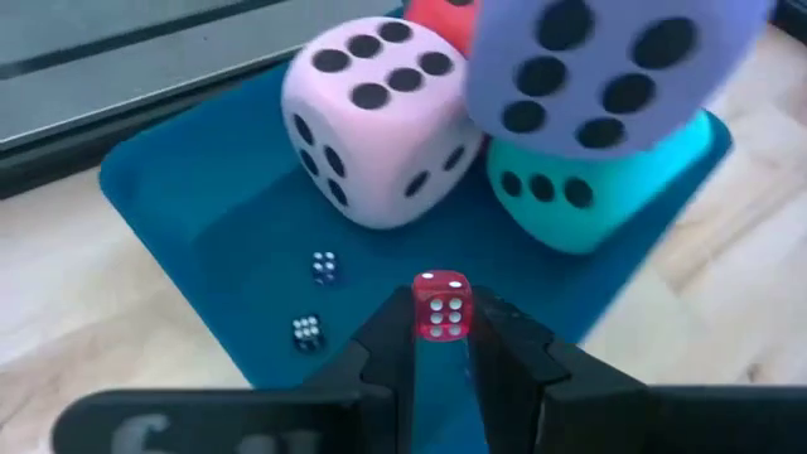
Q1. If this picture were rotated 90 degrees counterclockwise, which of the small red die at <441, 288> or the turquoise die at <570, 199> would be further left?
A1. The turquoise die.

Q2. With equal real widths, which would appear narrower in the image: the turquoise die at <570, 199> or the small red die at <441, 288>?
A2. The turquoise die.

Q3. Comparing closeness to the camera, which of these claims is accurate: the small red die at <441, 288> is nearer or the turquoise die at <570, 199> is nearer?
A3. The small red die is nearer.

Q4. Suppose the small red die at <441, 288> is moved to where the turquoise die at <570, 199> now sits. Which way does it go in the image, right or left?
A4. Right.

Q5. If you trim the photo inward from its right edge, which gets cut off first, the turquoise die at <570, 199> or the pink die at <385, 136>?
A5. The turquoise die.

